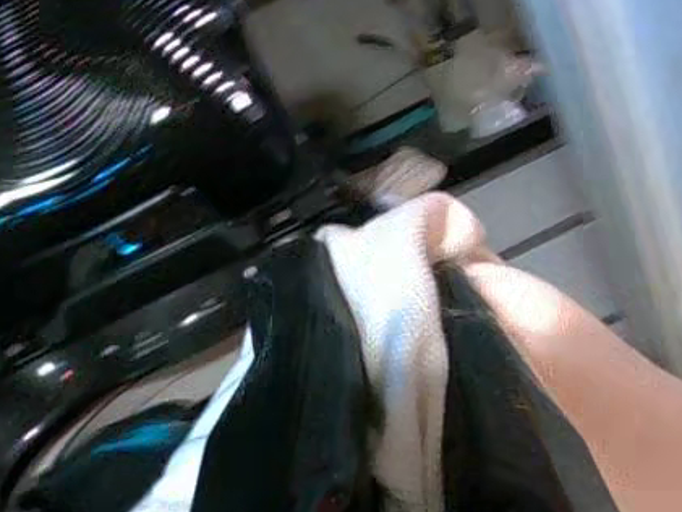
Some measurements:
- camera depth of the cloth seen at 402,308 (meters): 0.073
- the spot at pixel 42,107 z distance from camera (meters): 0.699
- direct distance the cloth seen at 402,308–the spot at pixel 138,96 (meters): 0.697
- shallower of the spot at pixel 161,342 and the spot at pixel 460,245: spot at pixel 460,245
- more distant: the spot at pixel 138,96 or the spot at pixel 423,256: spot at pixel 138,96
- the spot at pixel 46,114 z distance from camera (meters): 0.699
